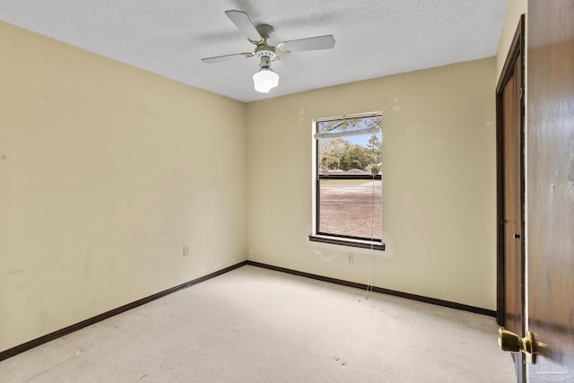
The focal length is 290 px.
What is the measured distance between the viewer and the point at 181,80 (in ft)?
10.8

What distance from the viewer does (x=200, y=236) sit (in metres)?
3.66

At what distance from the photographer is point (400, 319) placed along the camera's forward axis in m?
2.67

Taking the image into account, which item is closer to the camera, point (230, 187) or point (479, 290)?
point (479, 290)

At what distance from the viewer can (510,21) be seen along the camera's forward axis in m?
1.88

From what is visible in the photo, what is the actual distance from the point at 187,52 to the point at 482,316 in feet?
11.9

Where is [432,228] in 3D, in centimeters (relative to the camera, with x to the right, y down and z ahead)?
(151, 38, 301)

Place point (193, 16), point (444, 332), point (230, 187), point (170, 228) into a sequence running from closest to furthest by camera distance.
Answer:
point (193, 16) < point (444, 332) < point (170, 228) < point (230, 187)

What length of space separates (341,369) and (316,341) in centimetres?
36

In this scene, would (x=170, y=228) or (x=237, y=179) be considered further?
(x=237, y=179)

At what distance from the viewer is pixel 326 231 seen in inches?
149

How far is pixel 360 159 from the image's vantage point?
351cm

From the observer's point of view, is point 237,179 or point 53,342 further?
point 237,179

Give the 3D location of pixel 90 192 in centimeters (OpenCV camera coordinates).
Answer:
(-176, 1, 260)

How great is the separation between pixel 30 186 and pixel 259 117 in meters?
2.71

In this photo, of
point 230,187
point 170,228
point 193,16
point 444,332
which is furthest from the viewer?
point 230,187

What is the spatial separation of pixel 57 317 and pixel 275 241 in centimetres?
245

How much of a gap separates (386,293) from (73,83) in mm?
3658

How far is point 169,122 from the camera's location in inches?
129

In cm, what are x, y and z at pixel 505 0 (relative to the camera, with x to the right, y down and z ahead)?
(140, -122, 186)

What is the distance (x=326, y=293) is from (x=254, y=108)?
8.90ft

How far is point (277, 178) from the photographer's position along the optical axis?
4.05 metres

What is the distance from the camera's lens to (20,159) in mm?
2186
